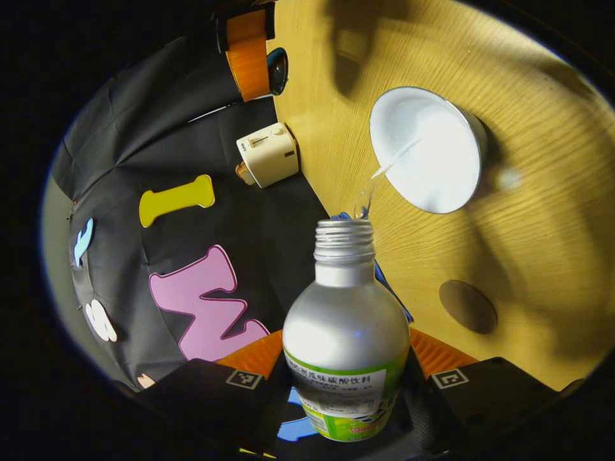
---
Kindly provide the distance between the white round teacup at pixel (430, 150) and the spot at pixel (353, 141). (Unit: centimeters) 17.7
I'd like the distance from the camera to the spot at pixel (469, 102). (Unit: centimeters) 7.2
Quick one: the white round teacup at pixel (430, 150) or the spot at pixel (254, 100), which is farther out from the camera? spot at pixel (254, 100)
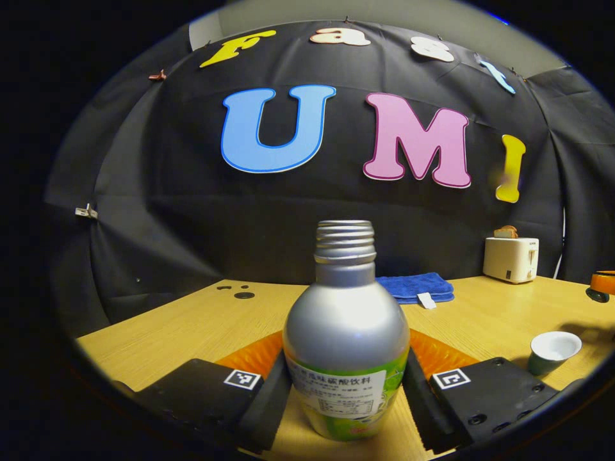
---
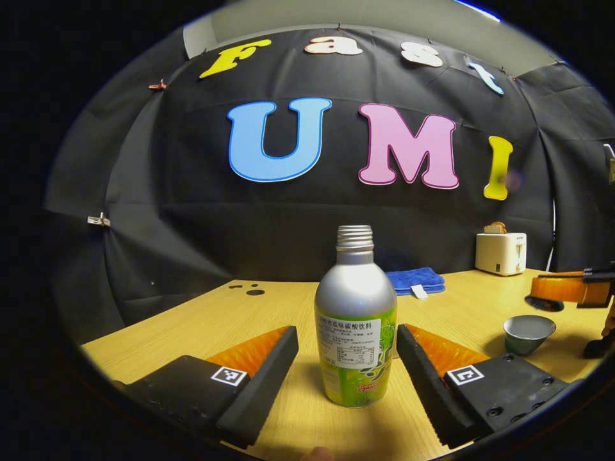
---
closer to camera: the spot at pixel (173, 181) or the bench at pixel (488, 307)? bench at pixel (488, 307)
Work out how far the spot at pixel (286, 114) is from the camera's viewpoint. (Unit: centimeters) 54.5
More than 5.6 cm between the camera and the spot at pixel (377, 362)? Yep
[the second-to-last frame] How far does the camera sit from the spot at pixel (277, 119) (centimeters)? 48.3
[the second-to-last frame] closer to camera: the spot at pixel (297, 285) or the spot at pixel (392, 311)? spot at pixel (392, 311)
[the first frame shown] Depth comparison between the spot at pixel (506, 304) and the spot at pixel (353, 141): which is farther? spot at pixel (353, 141)
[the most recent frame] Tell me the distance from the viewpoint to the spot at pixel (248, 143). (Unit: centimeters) 56.1
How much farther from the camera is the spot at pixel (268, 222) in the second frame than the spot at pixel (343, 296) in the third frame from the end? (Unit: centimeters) 46.9
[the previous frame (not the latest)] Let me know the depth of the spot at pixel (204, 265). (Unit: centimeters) 58.7
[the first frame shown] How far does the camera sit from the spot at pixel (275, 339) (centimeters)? 11.2
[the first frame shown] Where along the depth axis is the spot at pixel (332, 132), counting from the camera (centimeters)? 29.8
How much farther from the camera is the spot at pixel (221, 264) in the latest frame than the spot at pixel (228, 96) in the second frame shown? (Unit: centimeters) 17.5
